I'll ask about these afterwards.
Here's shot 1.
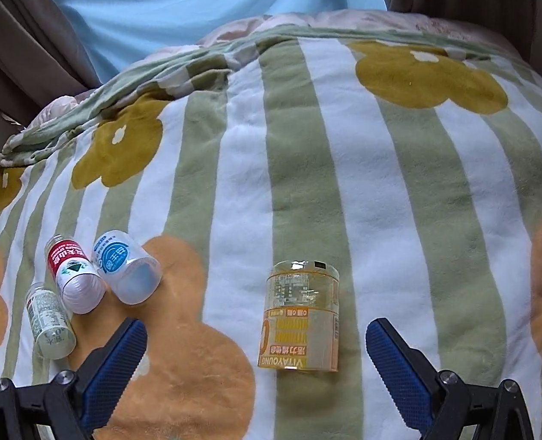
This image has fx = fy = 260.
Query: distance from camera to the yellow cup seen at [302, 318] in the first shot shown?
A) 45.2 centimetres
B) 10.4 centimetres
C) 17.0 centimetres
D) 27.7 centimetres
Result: C
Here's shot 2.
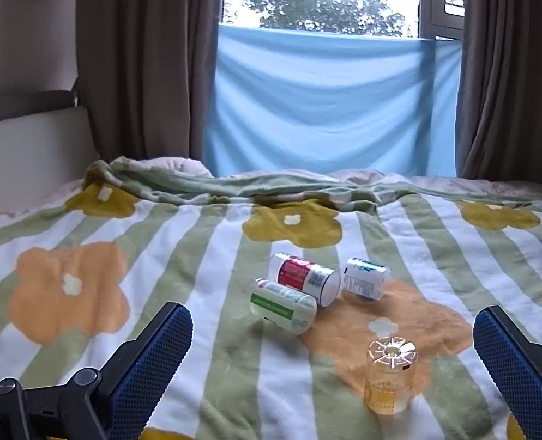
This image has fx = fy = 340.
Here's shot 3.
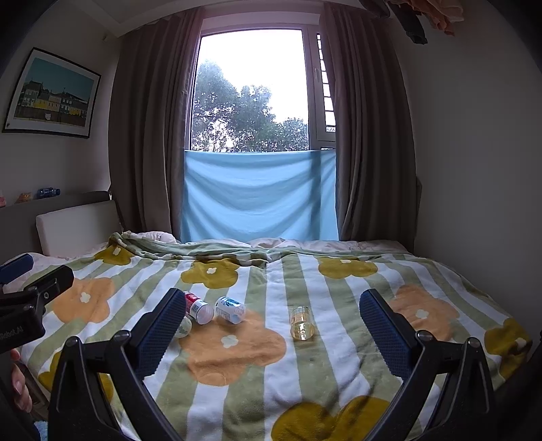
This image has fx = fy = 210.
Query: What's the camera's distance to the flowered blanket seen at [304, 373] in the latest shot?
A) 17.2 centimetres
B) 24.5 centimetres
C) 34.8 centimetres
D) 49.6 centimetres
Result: C
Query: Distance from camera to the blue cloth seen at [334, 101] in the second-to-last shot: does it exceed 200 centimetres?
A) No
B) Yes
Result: A
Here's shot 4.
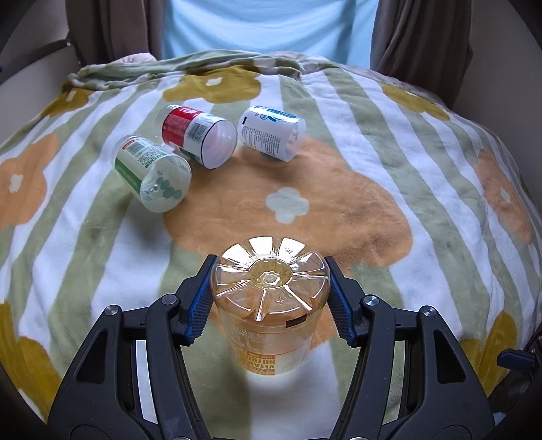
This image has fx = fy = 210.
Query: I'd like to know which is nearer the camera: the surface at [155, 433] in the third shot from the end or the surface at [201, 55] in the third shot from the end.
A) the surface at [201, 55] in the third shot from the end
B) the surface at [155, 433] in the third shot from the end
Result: B
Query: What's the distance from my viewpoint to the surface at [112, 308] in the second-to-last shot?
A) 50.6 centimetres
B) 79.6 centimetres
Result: A
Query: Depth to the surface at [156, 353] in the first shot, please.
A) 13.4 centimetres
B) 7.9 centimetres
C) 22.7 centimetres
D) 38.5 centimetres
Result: C
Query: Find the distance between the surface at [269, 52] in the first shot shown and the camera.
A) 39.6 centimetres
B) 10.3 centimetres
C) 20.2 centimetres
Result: A
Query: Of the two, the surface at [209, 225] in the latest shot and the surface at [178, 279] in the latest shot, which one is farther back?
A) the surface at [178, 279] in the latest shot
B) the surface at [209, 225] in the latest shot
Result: B
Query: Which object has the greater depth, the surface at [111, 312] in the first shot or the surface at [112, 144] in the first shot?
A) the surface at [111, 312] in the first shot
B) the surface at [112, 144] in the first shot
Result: B
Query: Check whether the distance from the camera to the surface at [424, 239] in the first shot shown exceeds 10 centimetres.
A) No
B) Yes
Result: B
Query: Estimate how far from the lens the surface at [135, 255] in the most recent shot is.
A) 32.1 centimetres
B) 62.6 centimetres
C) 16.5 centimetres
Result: C
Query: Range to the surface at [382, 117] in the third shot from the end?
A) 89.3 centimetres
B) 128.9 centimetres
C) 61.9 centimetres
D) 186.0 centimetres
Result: B
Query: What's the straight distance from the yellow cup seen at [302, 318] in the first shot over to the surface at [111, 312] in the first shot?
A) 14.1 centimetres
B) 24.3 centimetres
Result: B
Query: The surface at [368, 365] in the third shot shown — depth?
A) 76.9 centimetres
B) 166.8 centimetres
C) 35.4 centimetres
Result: C
